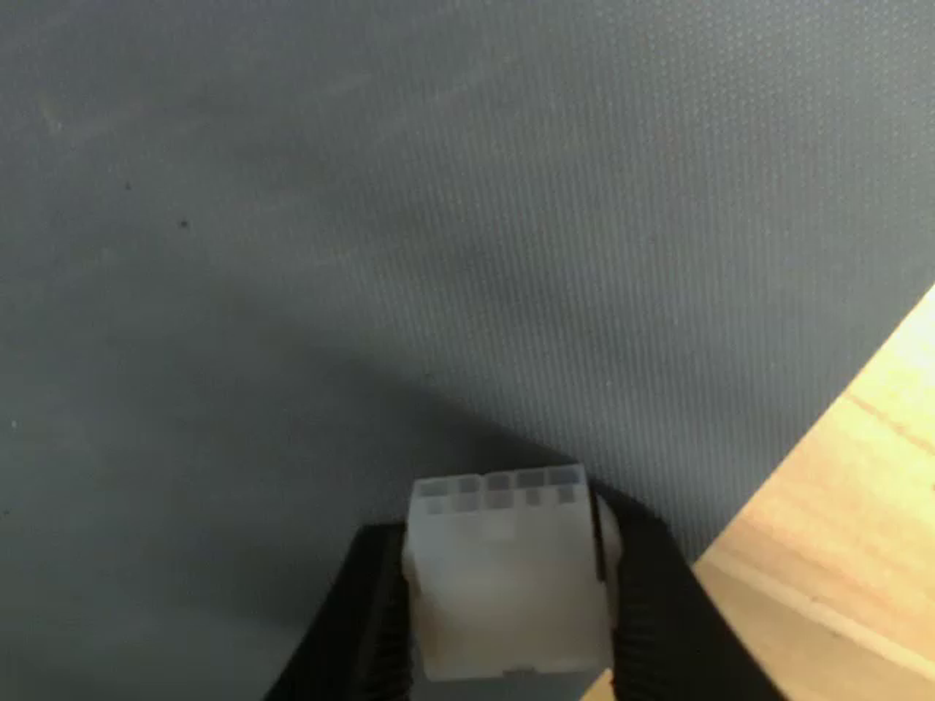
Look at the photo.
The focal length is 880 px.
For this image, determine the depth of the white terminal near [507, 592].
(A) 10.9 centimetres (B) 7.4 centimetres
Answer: (A) 10.9 centimetres
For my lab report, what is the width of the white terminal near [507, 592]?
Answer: 2.6 centimetres
